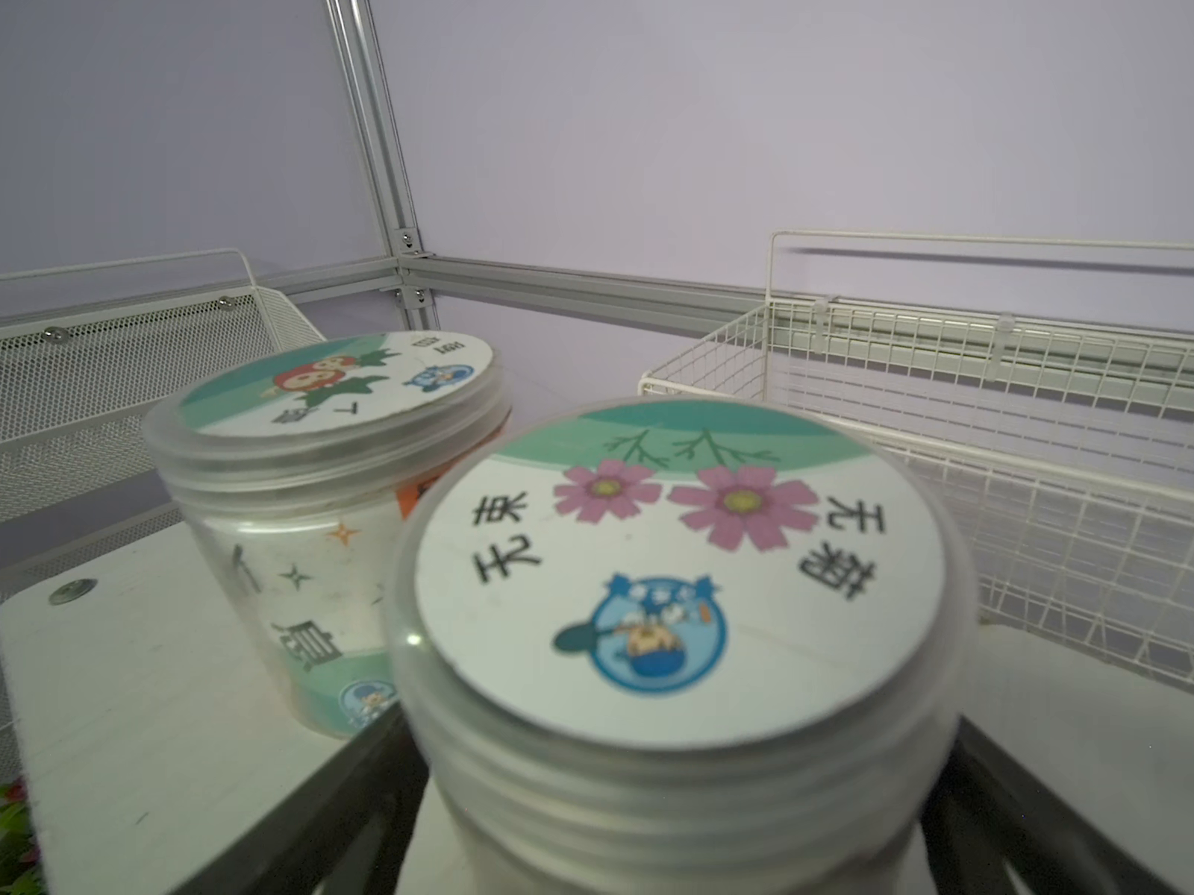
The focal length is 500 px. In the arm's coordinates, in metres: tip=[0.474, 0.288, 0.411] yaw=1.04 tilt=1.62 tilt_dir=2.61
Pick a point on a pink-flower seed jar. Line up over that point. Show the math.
Pink-flower seed jar: pixel (680, 557)
Spot straight below the gripper: (662, 723)
Offset right in the picture ≈ 0.004 m
Offset up in the picture ≈ -0.014 m (as if seen from straight overhead; perspective puts the point's pixel above the landing spot)
Picture right, in the arm's axes = (cos(yaw), sin(yaw)) = (cos(1.04), sin(1.04)) = (0.506, 0.862)
Picture up, in the arm's axes = (-sin(yaw), cos(yaw)) = (-0.862, 0.506)
Move = offset right * picture right + offset up * picture up = 0.004 * (0.506, 0.862) + (-0.014) * (-0.862, 0.506) = (0.014, -0.004) m
Target = tip + move = (0.474, 0.288) + (0.014, -0.004) = (0.488, 0.284) m
Distance to move = sqrt(0.014^2 + (-0.004)^2) = 0.015 m
Lined up before moving (within 0.02 m)? 0.015 < 0.02, so yes
